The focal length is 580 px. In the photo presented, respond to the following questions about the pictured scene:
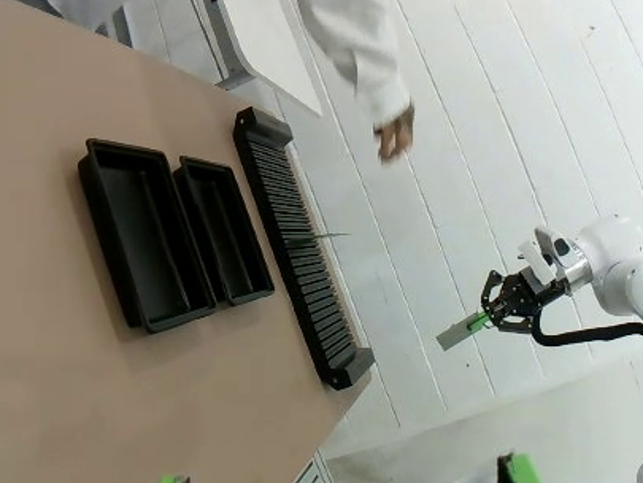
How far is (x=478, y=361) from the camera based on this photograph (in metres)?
1.986

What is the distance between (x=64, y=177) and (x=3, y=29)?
0.160 meters

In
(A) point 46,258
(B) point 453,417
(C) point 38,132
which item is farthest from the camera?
(B) point 453,417

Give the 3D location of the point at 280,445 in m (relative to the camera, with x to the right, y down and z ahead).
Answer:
(-0.054, 0.251, 0.681)

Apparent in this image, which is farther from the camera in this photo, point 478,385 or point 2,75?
point 478,385

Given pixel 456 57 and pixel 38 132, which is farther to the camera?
pixel 456 57

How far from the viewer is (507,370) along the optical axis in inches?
76.70

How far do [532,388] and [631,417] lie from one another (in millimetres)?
380

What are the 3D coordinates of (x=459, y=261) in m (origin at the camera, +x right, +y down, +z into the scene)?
(0.494, 0.067, 2.019)

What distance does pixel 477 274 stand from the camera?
1.997m

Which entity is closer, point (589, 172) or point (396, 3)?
point (589, 172)

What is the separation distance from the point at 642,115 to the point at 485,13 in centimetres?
68.8

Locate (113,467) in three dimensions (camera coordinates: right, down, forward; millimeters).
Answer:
(-169, 176, 413)

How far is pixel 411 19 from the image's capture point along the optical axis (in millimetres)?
2085

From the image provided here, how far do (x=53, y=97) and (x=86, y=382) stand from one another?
0.277 meters

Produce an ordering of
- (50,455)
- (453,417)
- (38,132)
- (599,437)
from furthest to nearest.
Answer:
(453,417) > (599,437) > (38,132) > (50,455)

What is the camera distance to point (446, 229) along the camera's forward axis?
203.6 centimetres

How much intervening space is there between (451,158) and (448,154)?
0.017 m

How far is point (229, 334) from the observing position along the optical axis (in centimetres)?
67.6

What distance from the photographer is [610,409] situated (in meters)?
1.778

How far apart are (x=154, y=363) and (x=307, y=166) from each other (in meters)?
1.748

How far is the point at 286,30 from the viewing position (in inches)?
64.61

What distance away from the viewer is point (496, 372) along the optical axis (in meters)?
1.963
